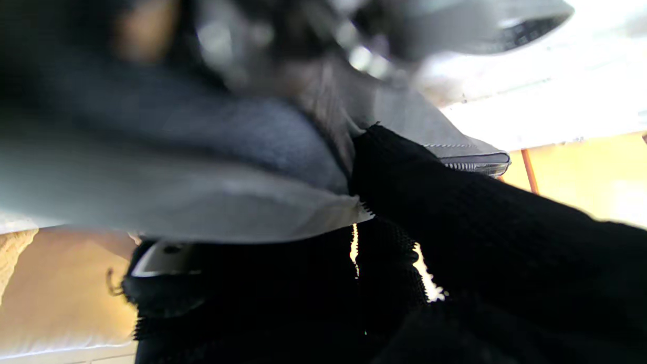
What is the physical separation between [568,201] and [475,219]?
58.1cm

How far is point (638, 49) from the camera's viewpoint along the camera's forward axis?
174 millimetres

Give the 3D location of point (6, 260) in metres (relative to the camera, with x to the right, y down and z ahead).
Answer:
(-0.548, 0.136, 0.482)

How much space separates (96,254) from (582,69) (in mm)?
661

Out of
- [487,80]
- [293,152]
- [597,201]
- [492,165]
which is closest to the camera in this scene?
[293,152]

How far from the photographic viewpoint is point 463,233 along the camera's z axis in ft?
0.208

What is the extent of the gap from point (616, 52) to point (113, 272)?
2.115 ft

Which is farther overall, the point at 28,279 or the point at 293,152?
the point at 28,279

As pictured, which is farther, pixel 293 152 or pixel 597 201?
pixel 597 201

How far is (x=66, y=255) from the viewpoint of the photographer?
1.586ft

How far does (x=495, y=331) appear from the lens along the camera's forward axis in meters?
0.048

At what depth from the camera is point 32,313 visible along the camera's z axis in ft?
1.468

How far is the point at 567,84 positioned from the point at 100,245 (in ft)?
2.161

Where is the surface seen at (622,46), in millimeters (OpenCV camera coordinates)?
(176, -80, 166)

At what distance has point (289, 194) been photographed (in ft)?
0.266

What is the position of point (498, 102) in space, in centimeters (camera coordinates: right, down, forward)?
(14.3, -6.5, 23.6)

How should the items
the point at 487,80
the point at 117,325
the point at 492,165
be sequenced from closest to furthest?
the point at 492,165
the point at 487,80
the point at 117,325

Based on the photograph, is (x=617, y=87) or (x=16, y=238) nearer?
(x=617, y=87)

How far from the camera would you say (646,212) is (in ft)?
1.600

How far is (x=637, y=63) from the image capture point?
0.201 meters

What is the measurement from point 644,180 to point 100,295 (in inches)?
37.53

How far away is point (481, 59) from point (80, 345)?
2.038 ft

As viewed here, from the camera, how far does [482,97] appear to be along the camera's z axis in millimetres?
217
